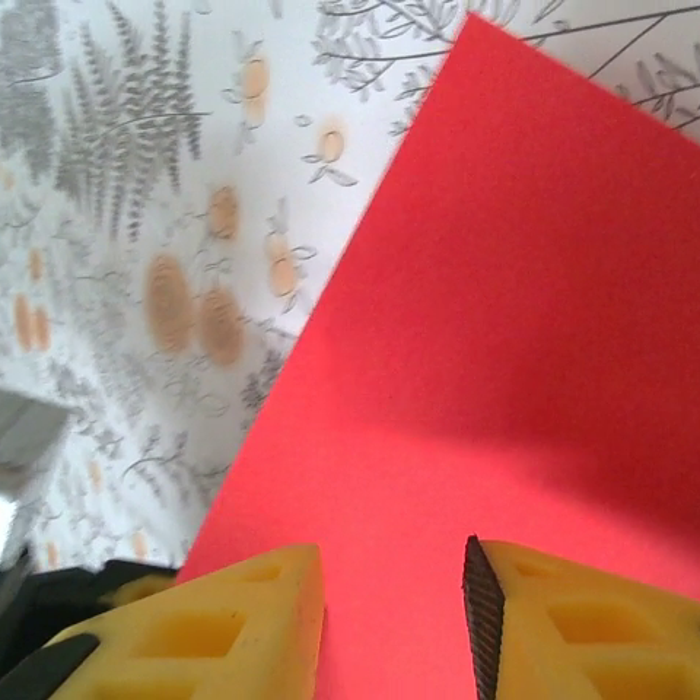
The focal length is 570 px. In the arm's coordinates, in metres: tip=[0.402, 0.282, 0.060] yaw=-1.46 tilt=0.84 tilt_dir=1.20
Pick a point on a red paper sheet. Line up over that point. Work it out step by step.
Red paper sheet: at (576, 346)
Going straight down, the gripper lands at: (507, 512)
Offset right in the picture ≈ 0.015 m
Offset up in the picture ≈ 0.035 m
Picture right, in the arm's axes = (cos(yaw), sin(yaw)) = (cos(-1.46), sin(-1.46)) = (0.111, -0.994)
Picture up, in the arm's axes = (-sin(yaw), cos(yaw)) = (0.994, 0.111)
Move = offset right × picture right + offset up × picture up = 0.015 × (0.111, -0.994) + 0.035 × (0.994, 0.111) = (0.036, -0.011) m
New position = tip + move = (0.402, 0.282) + (0.036, -0.011) = (0.438, 0.271) m
Length of the move = √(0.036² + (-0.011)²) = 0.038 m
Lined up before the move (within 0.02 m)? 0.038 ≥ 0.02, so no
